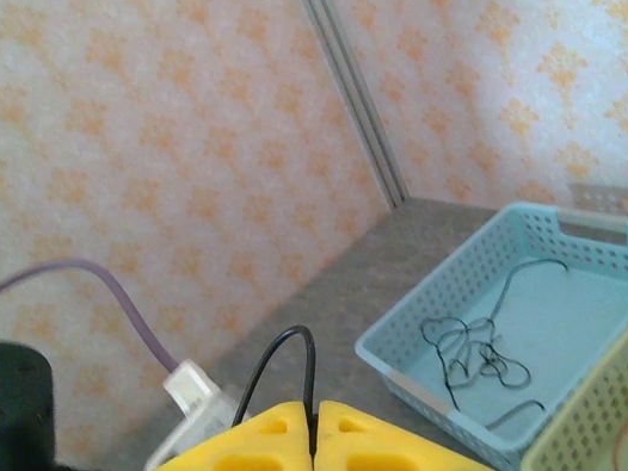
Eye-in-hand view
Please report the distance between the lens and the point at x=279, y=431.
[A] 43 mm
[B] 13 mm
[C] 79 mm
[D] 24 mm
C

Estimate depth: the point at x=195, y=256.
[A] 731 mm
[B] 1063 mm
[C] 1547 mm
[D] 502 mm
A

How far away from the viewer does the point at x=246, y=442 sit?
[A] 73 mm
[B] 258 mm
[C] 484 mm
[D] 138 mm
A

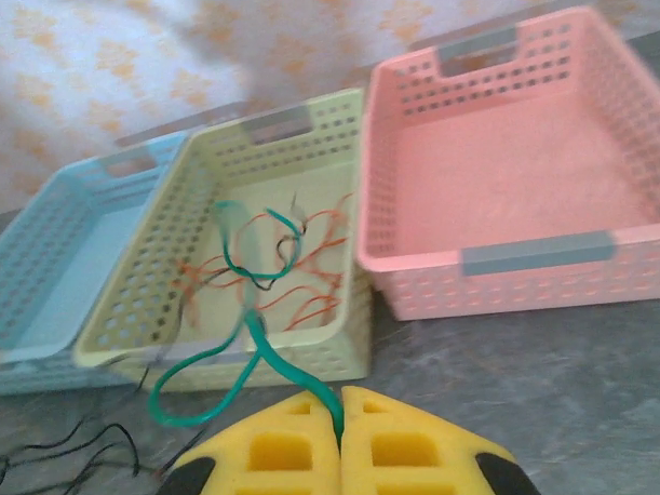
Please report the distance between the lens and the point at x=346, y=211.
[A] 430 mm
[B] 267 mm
A

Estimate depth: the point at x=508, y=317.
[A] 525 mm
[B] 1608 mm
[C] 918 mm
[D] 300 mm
D

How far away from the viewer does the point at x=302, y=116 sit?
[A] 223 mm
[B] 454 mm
B

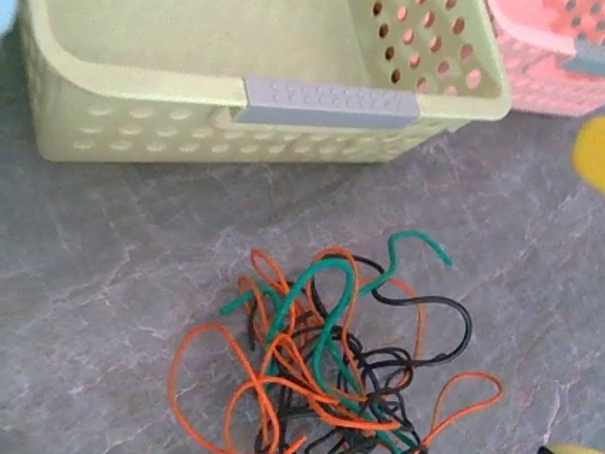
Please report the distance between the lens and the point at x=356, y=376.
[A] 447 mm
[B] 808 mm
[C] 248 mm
C

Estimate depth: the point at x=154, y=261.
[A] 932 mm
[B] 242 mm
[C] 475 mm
B

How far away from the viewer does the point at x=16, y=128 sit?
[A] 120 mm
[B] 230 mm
B

